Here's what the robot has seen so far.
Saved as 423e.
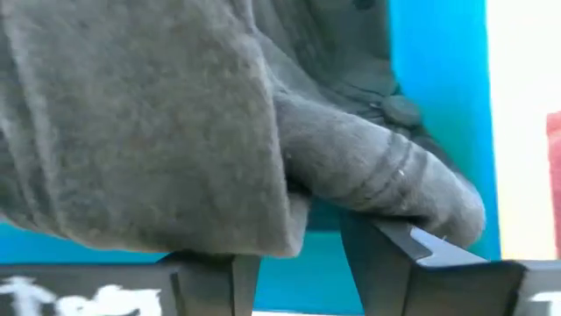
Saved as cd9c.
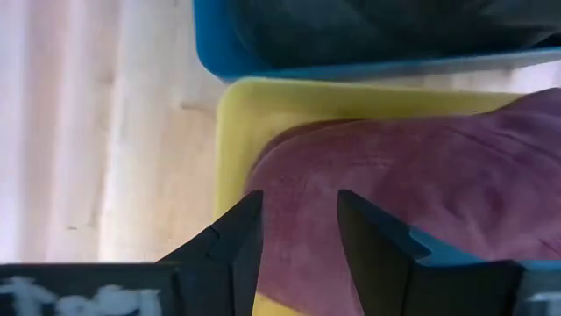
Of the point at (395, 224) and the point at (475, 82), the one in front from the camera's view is the point at (395, 224).
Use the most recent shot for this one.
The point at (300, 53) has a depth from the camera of 20.3 centimetres.
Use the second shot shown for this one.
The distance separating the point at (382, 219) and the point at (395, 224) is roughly 0.4 centimetres.
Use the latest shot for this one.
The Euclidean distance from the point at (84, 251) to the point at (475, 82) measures 33.0 centimetres.
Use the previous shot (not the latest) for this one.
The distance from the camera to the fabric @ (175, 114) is 6.3 centimetres.
